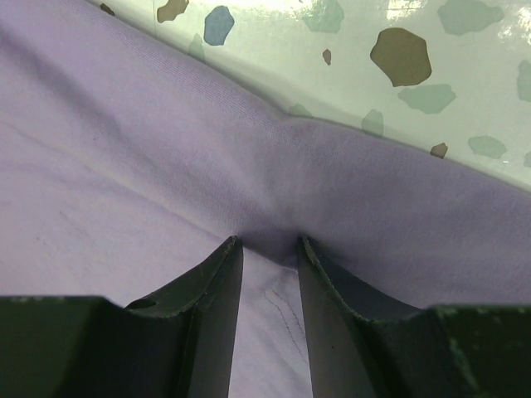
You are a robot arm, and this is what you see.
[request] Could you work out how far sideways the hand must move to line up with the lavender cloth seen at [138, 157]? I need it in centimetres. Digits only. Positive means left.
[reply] 6.7
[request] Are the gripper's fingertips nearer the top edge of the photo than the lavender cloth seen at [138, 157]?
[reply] No
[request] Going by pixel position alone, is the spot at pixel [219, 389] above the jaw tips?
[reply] No
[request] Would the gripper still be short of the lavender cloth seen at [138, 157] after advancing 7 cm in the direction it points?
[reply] No
